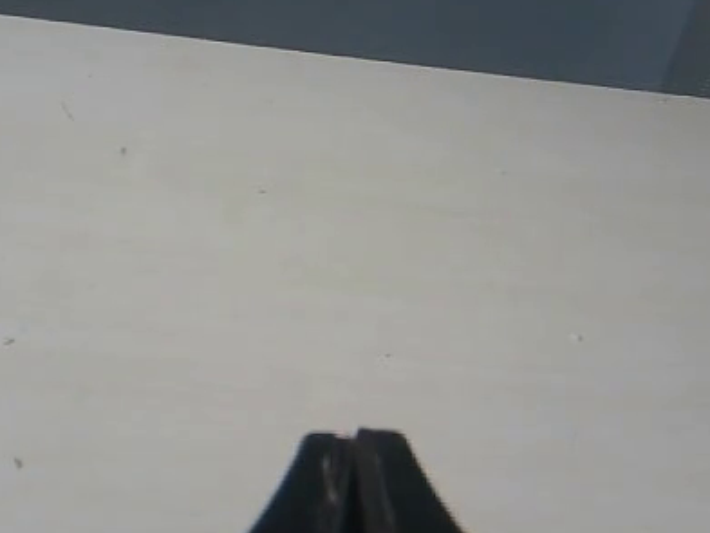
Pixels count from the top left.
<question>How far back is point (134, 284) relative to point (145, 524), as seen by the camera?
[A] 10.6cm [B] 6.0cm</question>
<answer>A</answer>
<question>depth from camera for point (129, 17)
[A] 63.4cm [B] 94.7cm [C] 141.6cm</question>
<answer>B</answer>
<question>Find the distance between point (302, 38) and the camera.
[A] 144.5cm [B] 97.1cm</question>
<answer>B</answer>
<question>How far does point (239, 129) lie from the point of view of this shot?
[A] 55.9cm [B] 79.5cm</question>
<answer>A</answer>
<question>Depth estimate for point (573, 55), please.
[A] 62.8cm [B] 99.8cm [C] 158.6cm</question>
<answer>B</answer>
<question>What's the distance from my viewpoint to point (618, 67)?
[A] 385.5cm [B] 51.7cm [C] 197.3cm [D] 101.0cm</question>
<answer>D</answer>
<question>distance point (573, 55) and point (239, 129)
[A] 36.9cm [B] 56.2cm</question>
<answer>B</answer>
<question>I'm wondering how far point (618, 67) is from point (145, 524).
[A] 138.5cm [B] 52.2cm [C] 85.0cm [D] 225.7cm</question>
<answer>C</answer>
